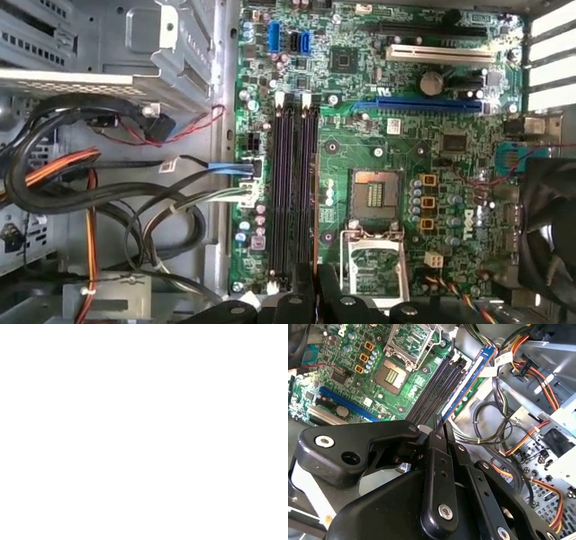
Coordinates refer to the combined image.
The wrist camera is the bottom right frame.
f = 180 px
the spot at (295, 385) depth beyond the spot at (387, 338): 4.0 cm.
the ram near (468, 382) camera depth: 14.6 cm.
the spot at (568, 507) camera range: 21.9 cm.
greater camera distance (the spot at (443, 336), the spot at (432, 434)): The spot at (443, 336).
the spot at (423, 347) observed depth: 23.0 cm.
